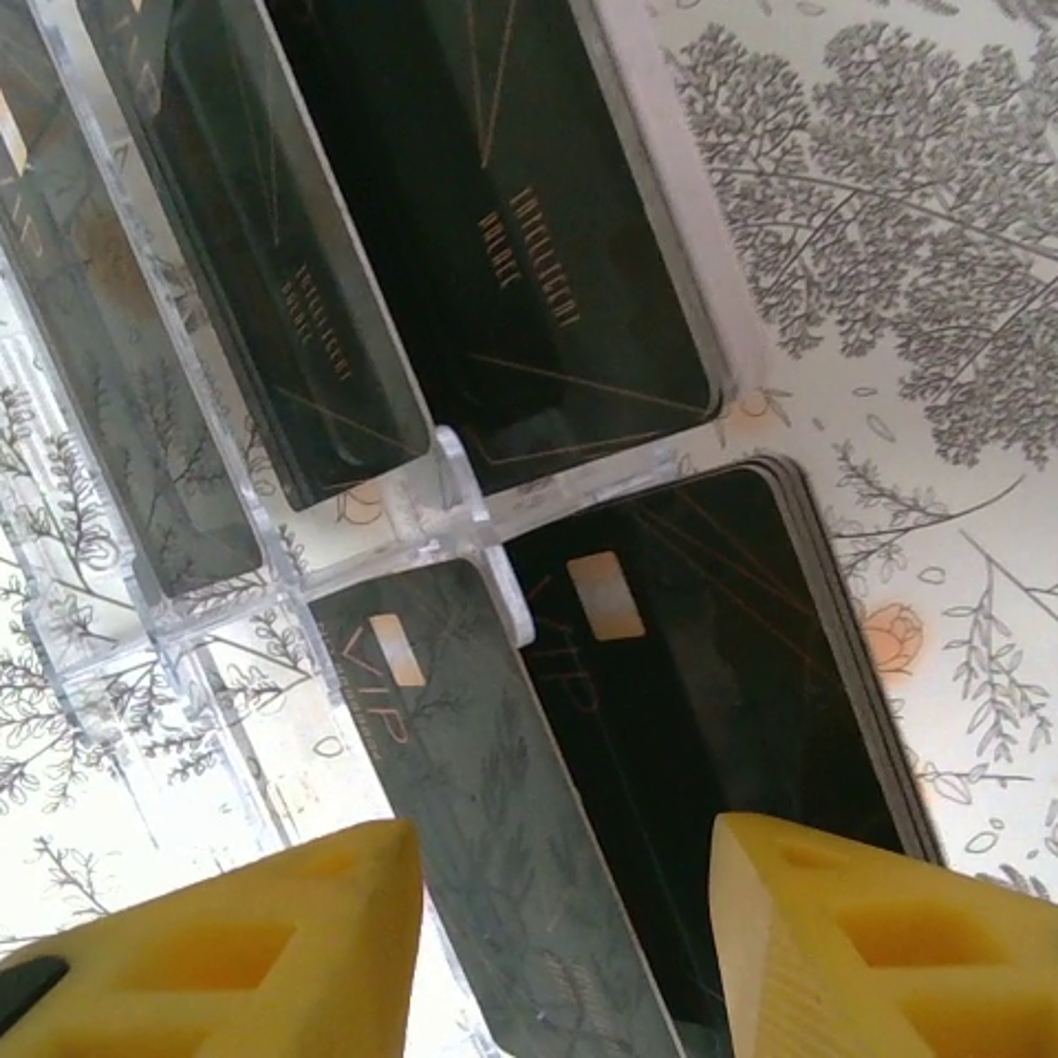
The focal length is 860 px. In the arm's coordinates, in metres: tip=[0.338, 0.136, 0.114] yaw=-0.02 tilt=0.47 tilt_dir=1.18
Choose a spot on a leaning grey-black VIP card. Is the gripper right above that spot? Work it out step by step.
Leaning grey-black VIP card: at (486, 816)
Where the gripper would land: (545, 813)
Gap right in the picture: about -0.007 m
Gap up in the picture: about -0.004 m
Picture right, in the arm's axes = (cos(yaw), sin(yaw)) = (cos(-0.02), sin(-0.02)) = (1.000, -0.020)
Picture up, in the arm's axes = (-sin(yaw), cos(yaw)) = (0.020, 1.000)
Move = gap right * picture right + gap up * picture up = -0.007 * (1.000, -0.020) + (-0.004) * (0.020, 1.000) = (-0.007, -0.004) m
Target = tip + move = (0.338, 0.136) + (-0.007, -0.004) = (0.331, 0.132) m
Distance to move = sqrt((-0.007)^2 + (-0.004)^2) = 0.008 m
Lined up (within 0.02 m)? 0.008 < 0.02, so yes
